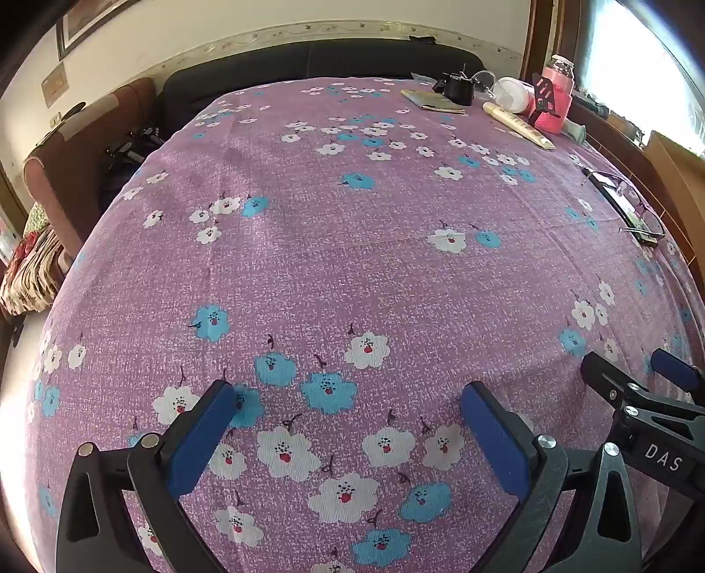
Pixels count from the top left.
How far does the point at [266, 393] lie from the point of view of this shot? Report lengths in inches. 4.4
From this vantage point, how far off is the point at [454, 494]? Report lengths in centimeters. 8.5
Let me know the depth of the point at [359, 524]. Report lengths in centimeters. 8.0
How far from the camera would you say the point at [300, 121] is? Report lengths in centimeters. 28.2
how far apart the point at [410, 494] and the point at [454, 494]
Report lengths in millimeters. 20
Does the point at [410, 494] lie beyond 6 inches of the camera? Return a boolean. false
